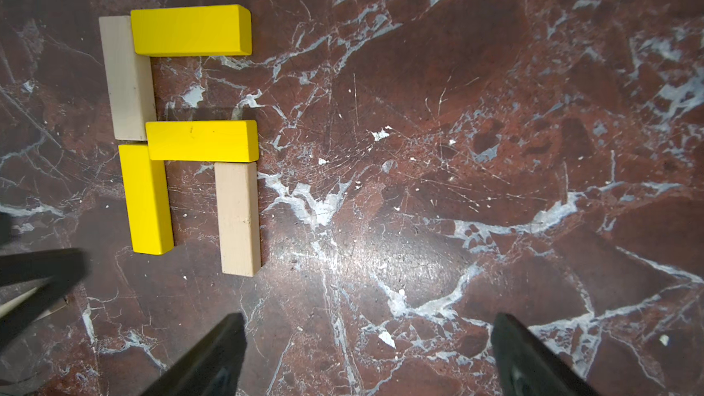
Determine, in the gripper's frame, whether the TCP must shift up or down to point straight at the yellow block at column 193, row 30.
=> It's up.
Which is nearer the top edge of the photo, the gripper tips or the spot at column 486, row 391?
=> The gripper tips are closer to the top edge than the spot at column 486, row 391.
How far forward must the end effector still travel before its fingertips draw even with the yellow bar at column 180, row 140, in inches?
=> Close to 5.6 in.
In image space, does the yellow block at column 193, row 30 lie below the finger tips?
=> No.
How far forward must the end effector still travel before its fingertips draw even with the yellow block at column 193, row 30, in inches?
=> Close to 6.3 in.
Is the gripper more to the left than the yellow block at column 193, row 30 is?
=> No.
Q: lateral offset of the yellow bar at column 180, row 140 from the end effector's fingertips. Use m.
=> For the yellow bar at column 180, row 140: 0.152 m left.
